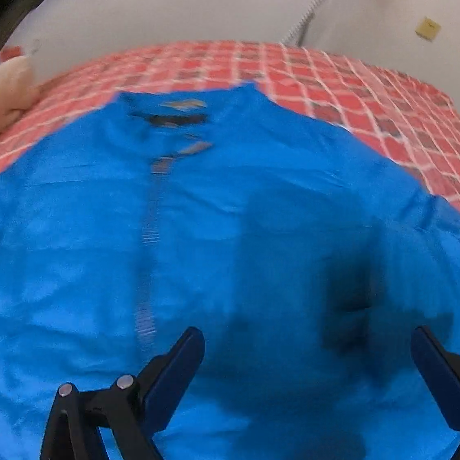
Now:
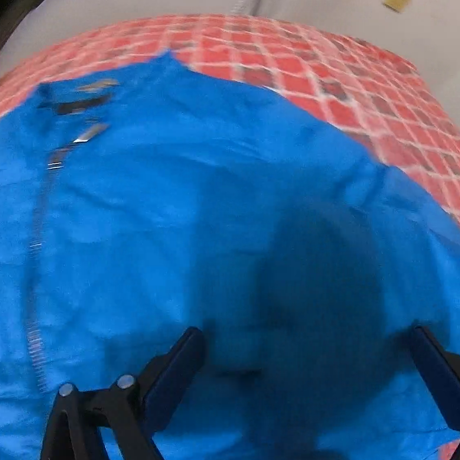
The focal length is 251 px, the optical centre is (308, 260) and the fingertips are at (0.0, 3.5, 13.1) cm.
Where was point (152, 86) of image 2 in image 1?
[245, 114]
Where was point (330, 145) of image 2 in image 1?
[395, 177]
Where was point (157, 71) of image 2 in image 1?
[246, 101]
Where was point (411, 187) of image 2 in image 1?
[453, 213]
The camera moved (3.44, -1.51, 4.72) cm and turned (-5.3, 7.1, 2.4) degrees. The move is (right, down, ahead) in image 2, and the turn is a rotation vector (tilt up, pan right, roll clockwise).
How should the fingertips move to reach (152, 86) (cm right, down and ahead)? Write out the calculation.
In image 1: (245, 114)
Lens distortion: too large to triangulate
Depth by eye ≈ 13.7 cm
Right of the camera ≈ -12.8 cm
Down from the camera ≈ -14.3 cm
Offset = (right, down, depth) - fingertips = (-12.8, -14.3, 13.7) - (0.0, 3.5, 13.1) = (-12.8, -17.8, 0.6) cm
Would closing now pinch that exact spot? no
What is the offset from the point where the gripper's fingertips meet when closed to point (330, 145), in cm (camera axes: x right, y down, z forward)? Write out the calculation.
In image 1: (395, 177)
Lens distortion: too large to triangulate
Depth by eye ≈ 17.9 cm
Right of the camera ≈ 1.7 cm
Down from the camera ≈ -8.9 cm
Offset = (right, down, depth) - fingertips = (1.7, -8.9, 17.9) - (0.0, 3.5, 13.1) = (1.7, -12.4, 4.8) cm
Would closing now pinch that exact spot? no
